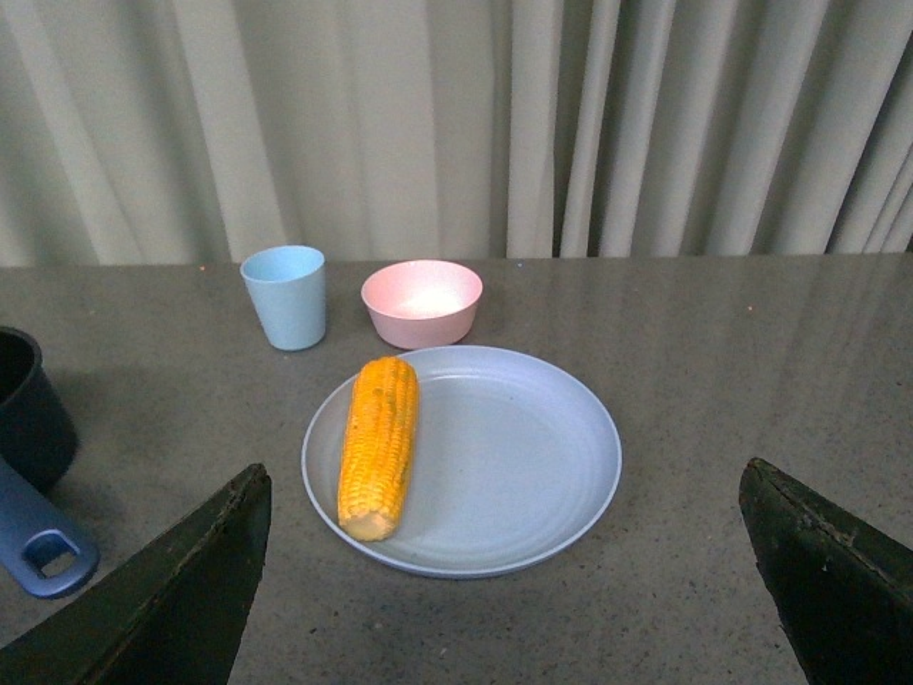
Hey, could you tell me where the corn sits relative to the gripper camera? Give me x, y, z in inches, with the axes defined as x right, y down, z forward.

(-2.0, 3.0, 14.0)

